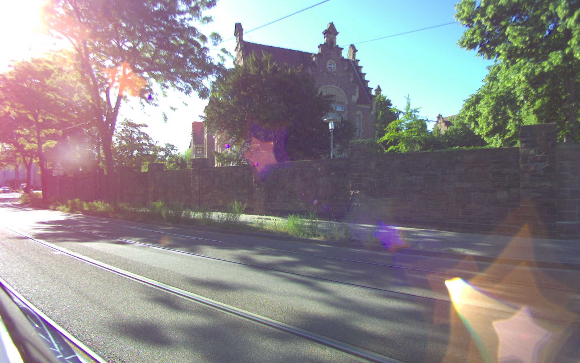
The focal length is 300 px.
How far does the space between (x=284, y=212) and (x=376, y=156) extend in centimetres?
443

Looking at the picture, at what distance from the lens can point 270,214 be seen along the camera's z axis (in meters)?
13.0

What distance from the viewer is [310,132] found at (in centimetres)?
2136

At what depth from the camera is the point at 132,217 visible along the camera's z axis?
1372cm

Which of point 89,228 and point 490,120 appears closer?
point 89,228

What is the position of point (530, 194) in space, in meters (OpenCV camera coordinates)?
(6.17, 0.35, 7.57)

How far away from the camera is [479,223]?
27.1ft

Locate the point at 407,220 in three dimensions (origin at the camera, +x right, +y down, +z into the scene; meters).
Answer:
(3.81, 1.21, 9.43)

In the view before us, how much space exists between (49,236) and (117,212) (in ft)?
18.8

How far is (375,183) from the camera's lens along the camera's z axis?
10192 mm

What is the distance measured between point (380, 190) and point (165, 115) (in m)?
15.5

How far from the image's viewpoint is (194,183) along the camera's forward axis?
16428 mm

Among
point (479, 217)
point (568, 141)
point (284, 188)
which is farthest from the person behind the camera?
point (284, 188)

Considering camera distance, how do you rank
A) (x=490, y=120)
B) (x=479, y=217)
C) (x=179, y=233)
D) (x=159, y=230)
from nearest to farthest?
1. (x=479, y=217)
2. (x=179, y=233)
3. (x=159, y=230)
4. (x=490, y=120)

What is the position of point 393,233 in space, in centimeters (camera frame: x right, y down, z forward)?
(298, 144, 833)

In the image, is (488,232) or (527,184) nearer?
(527,184)

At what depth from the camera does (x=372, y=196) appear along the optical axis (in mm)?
10261

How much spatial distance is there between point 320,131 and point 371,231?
10.3 metres

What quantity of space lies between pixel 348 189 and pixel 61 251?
8.50 m

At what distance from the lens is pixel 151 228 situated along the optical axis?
11.4 metres

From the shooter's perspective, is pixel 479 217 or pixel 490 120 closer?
pixel 479 217

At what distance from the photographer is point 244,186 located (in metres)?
14.1

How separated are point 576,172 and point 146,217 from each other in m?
14.5
